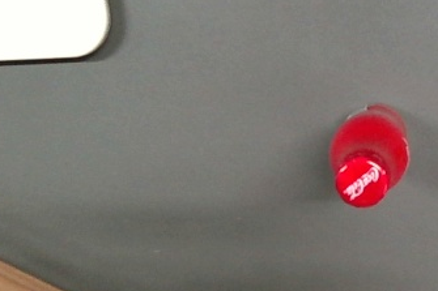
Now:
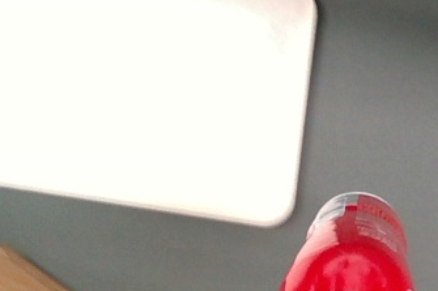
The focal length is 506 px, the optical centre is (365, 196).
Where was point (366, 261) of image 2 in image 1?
moved
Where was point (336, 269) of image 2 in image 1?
moved
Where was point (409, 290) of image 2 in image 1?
moved
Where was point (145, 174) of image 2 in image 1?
out of view
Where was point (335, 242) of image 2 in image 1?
moved
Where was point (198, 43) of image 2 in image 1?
out of view
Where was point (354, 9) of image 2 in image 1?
out of view
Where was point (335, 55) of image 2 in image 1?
out of view
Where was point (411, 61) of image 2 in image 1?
out of view
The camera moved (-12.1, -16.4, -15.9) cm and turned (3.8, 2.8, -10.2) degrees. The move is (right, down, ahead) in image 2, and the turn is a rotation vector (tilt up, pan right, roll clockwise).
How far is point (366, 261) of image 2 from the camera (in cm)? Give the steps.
Same point in image 1: it moved, so can't triangulate
Depth ~ 17.3 cm
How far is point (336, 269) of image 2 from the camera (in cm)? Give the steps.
Same point in image 1: it moved, so can't triangulate
Depth ~ 16.8 cm
